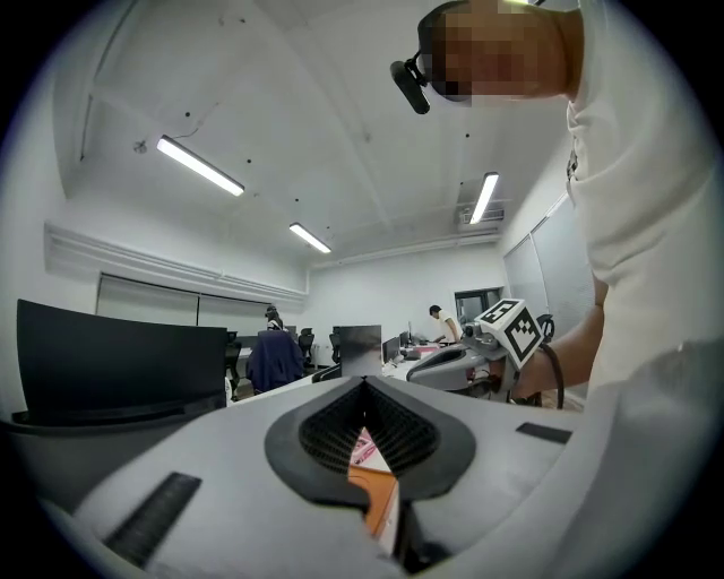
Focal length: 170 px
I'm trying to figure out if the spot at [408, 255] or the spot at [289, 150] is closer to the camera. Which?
spot at [289, 150]
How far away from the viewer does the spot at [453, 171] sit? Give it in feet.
7.7
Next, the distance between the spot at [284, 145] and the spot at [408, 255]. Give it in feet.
10.8
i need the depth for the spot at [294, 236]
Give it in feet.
13.1
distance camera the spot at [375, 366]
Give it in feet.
3.1
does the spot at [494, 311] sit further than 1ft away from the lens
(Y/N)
N
